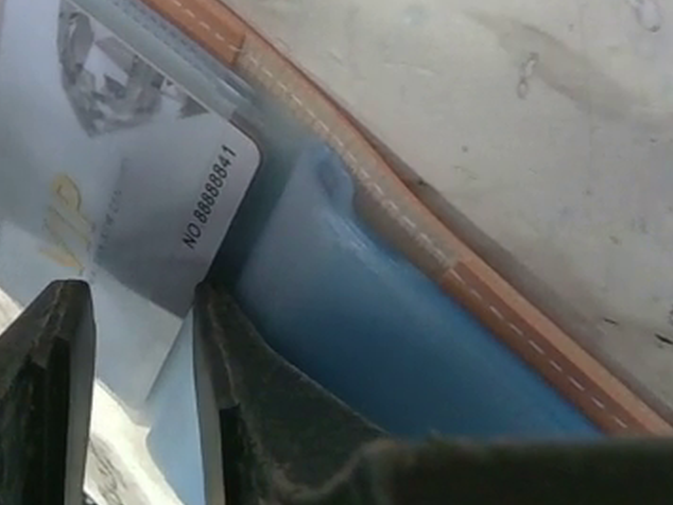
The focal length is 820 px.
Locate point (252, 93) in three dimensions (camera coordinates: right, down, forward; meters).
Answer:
(-0.013, -0.024, 0.122)

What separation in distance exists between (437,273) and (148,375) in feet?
0.258

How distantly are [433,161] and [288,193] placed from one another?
0.076ft

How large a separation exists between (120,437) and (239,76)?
0.122 m

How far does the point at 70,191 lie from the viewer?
0.497ft

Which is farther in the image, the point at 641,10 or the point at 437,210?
the point at 437,210

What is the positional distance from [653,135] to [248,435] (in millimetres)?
53

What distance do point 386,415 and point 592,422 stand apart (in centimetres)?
2.9

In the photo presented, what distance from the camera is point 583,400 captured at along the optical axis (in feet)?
0.361

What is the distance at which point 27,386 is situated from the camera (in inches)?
3.54

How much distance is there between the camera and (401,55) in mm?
106

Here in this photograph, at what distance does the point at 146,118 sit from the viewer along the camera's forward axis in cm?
13.0

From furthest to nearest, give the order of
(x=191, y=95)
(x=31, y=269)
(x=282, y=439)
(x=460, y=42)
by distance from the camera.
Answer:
(x=31, y=269) > (x=191, y=95) > (x=460, y=42) > (x=282, y=439)

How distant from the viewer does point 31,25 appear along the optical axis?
135mm

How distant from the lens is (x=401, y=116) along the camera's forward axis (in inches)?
4.33

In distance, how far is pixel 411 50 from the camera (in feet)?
0.343

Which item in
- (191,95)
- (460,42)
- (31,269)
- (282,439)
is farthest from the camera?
(31,269)

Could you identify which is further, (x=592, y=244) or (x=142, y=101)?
(x=142, y=101)

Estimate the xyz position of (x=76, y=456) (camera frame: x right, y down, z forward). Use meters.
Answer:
(-0.037, 0.030, 0.116)

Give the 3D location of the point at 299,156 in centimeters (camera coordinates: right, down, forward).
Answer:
(-0.6, -1.4, 12.0)

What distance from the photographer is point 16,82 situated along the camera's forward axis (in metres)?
0.145

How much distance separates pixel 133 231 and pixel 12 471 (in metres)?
0.078

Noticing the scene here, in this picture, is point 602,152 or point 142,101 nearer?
point 602,152
